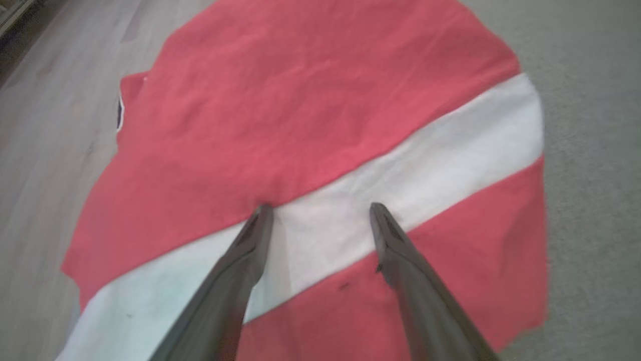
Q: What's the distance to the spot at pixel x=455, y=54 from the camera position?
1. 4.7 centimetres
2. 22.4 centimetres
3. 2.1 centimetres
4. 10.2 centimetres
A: 4. 10.2 centimetres
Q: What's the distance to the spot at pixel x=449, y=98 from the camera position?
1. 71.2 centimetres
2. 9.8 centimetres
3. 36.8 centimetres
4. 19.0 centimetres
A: 2. 9.8 centimetres
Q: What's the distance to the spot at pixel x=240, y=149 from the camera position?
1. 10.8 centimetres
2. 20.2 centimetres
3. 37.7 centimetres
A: 1. 10.8 centimetres
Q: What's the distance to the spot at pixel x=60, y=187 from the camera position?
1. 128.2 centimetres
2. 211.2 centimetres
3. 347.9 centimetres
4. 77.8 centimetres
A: 4. 77.8 centimetres
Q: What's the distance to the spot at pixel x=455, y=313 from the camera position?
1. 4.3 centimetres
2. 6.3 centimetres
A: 2. 6.3 centimetres
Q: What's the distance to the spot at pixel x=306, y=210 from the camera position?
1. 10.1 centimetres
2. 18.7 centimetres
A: 1. 10.1 centimetres
